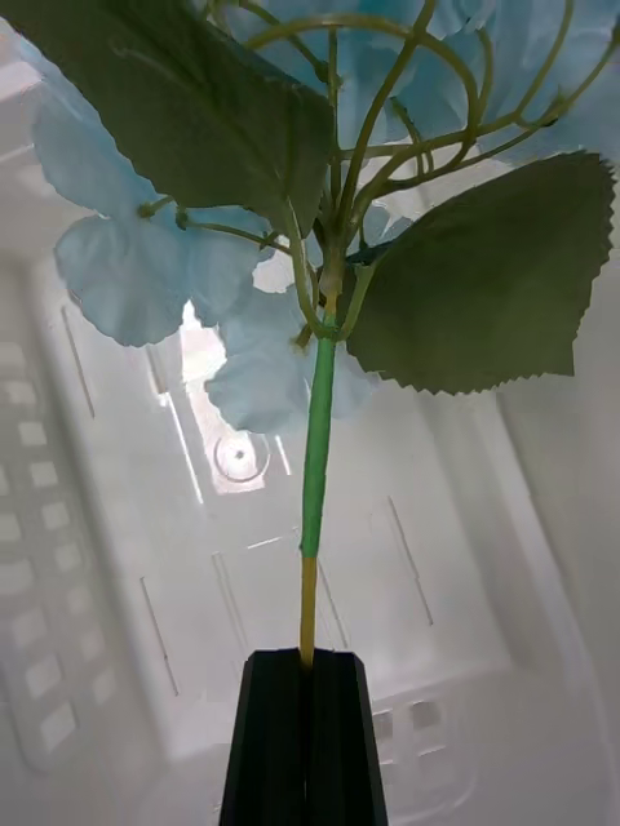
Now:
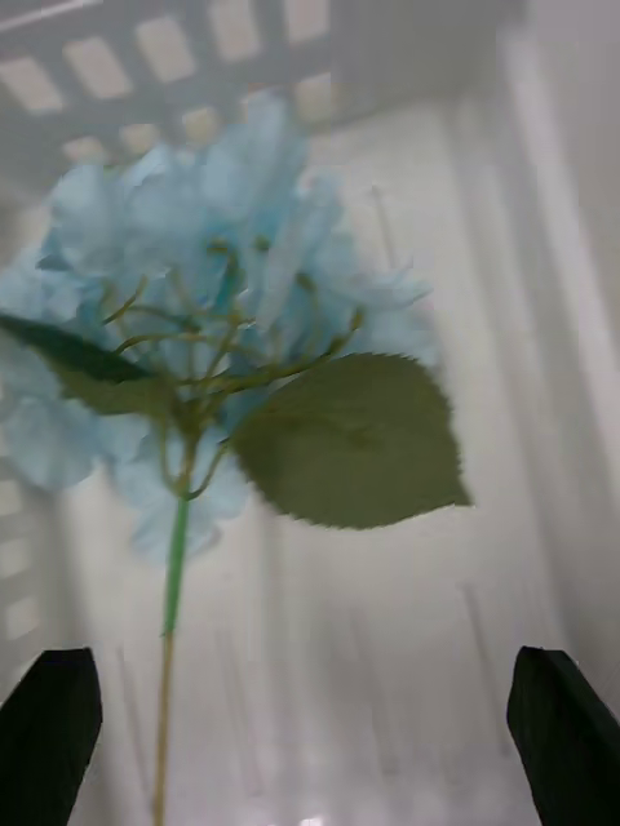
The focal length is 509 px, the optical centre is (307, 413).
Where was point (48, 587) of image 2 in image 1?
[79, 539]
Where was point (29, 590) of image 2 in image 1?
[66, 540]
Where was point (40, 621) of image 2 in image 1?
[77, 562]
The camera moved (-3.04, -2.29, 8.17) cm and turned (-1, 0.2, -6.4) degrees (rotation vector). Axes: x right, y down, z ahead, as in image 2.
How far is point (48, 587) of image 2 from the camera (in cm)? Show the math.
Same point in image 1: (79, 539)
Lens distortion: small
With the camera's turn undone = (79, 539) rotated by (1, -0.2, 6.4) degrees = (66, 504)
Shift in y = 504 - 587 = -83 px
Pixels from centre = 504 - 413 = 91 px
Depth = (focal length · move down - pixels from centre · move ahead) / shift = (509 · (-2.29) - 91 · 8.17) / (-83) = (-1165.61 - 743.47) / (-83) = -1909.08 / (-83) = 23.0 cm
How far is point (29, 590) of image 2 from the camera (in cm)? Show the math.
Same point in image 1: (66, 540)
Lens distortion: small
With the camera's turn undone = (66, 540) rotated by (1, -0.2, 6.4) degrees = (53, 503)
Shift in y = 503 - 590 = -87 px
Pixels from centre = 503 - 413 = 90 px
Depth = (focal length · move down - pixels from centre · move ahead) / shift = (509 · (-2.29) - 90 · 8.17) / (-87) = (-1165.61 - 735.3) / (-87) = -1900.91 / (-87) = 21.8 cm
